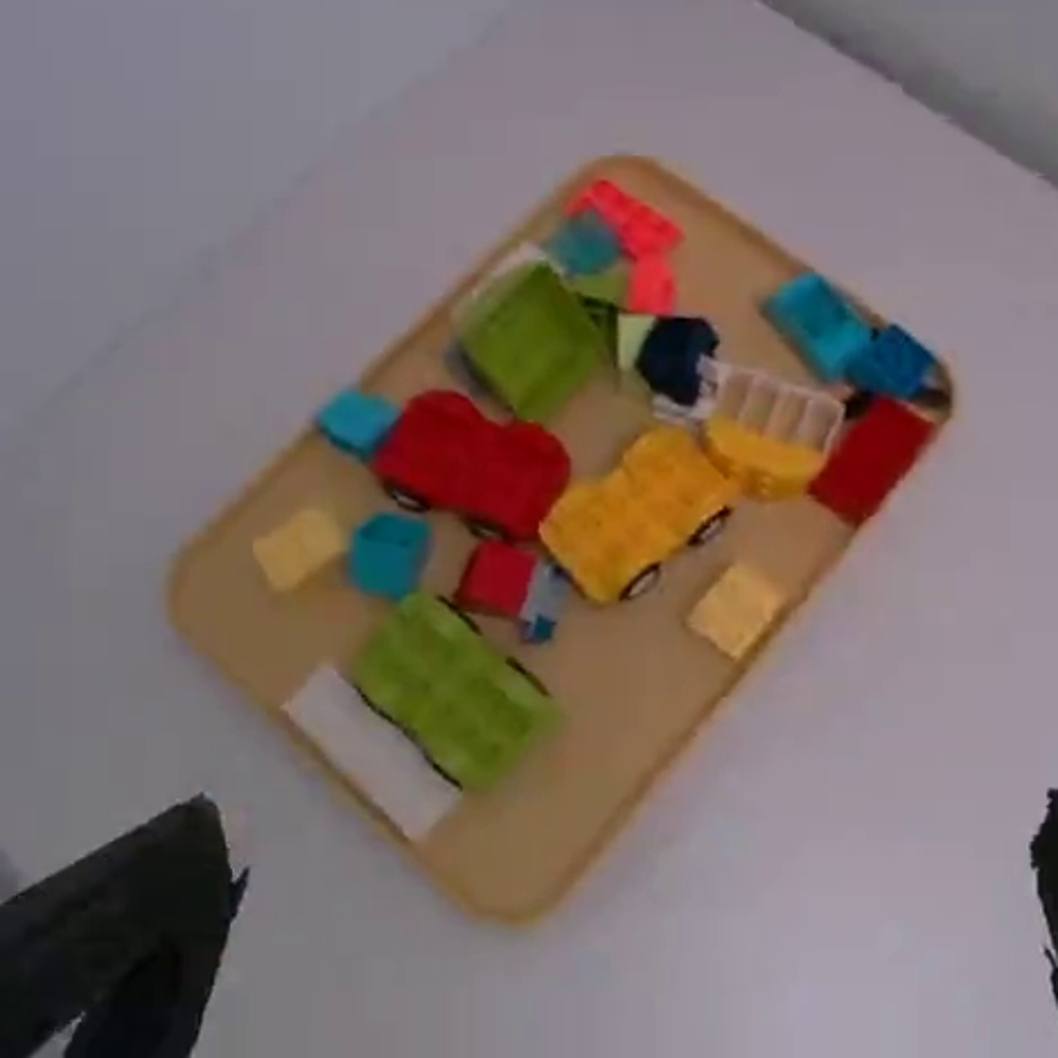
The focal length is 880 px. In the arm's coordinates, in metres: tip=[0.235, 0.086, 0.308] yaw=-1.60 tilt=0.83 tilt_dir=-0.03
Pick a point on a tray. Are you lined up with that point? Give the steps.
Tray: at (603, 765)
Where the gripper would land if lowered straight down: (640, 867)
Offset right in the image ≈ -0.018 m
Offset up in the image ≈ 0.047 m
Image right, in the arm's axes = (cos(yaw), sin(yaw)) = (cos(-1.60), sin(-1.60)) = (-0.029, -1.000)
Image up, in the arm's axes = (-sin(yaw), cos(yaw)) = (1.000, -0.029)
Move = offset right × image right + offset up × image up = -0.018 × (-0.029, -1.000) + 0.047 × (1.000, -0.029) = (0.048, 0.017) m
Goal = tip + move = (0.235, 0.086) + (0.048, 0.017) = (0.283, 0.103) m
Length of the move = √(0.048² + 0.017²) = 0.051 m
Lined up (within 0.02 m)? 0.051 ≥ 0.02, so no
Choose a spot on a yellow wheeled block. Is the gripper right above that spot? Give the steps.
Yellow wheeled block: at (632, 519)
Where the gripper would land if lowered straight down: (640, 867)
Offset right in the image ≈ -0.004 m
Offset up in the image ≈ 0.164 m
Image right, in the arm's axes = (cos(yaw), sin(yaw)) = (cos(-1.60), sin(-1.60)) = (-0.029, -1.000)
Image up, in the arm's axes = (-sin(yaw), cos(yaw)) = (1.000, -0.029)
Move = offset right × image right + offset up × image up = -0.004 × (-0.029, -1.000) + 0.164 × (1.000, -0.029) = (0.164, -0.001) m
Goal = tip + move = (0.235, 0.086) + (0.164, -0.001) = (0.399, 0.085) m
Length of the move = √(0.164² + (-0.001)²) = 0.164 m
Lined up (within 0.02 m)? 0.164 ≥ 0.02, so no
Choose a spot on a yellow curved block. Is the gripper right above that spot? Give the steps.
Yellow curved block: at (765, 459)
Where the gripper would land if lowered straight down: (640, 867)
Offset right in the image ≈ 0.064 m
Offset up in the image ≈ 0.195 m
Image right, in the arm's axes = (cos(yaw), sin(yaw)) = (cos(-1.60), sin(-1.60)) = (-0.029, -1.000)
Image up, in the arm's axes = (-sin(yaw), cos(yaw)) = (1.000, -0.029)
Move = offset right × image right + offset up × image up = 0.064 × (-0.029, -1.000) + 0.195 × (1.000, -0.029) = (0.193, -0.070) m
Goal = tip + move = (0.235, 0.086) + (0.193, -0.070) = (0.428, 0.016) m
Length of the move = √(0.193² + (-0.070)²) = 0.205 m
Lined up (within 0.02 m)? 0.205 ≥ 0.02, so no
